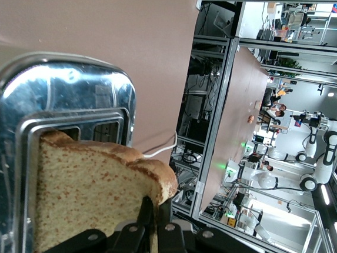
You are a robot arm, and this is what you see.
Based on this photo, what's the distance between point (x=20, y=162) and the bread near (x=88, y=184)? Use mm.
Approx. 48 mm
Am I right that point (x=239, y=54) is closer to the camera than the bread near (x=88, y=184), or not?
No
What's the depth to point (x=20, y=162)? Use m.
Approx. 0.154 m
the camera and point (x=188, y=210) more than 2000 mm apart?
No
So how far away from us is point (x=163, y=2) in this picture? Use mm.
Approx. 554 mm
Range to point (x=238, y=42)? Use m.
Approx. 1.321 m
